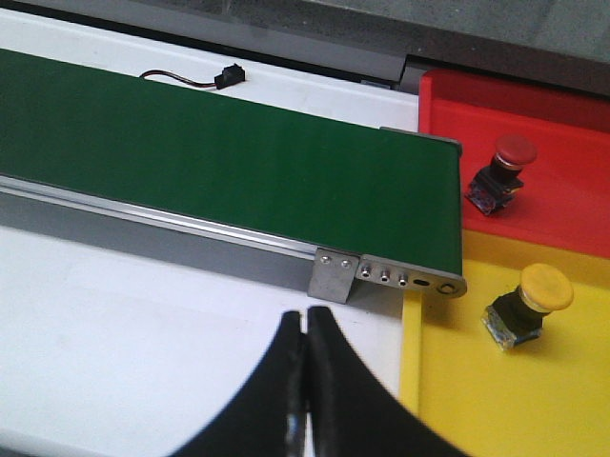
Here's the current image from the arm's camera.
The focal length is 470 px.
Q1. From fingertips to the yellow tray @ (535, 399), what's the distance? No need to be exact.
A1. approx. 31 cm

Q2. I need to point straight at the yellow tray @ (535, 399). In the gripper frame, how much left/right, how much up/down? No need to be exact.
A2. 17 cm to the right, then 18 cm down

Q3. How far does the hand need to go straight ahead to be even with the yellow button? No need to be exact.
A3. approx. 20 cm

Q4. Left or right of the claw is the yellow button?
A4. right

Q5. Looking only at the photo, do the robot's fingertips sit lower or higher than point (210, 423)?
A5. higher

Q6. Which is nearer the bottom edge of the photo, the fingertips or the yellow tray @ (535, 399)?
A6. the yellow tray @ (535, 399)

